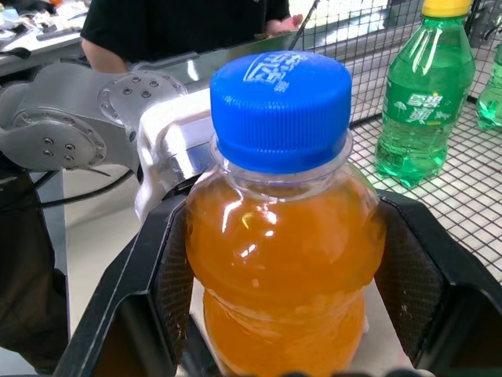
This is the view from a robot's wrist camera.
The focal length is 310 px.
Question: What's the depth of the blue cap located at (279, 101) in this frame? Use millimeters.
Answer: approx. 56 mm

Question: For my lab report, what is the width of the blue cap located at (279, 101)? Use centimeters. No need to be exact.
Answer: approx. 3 cm

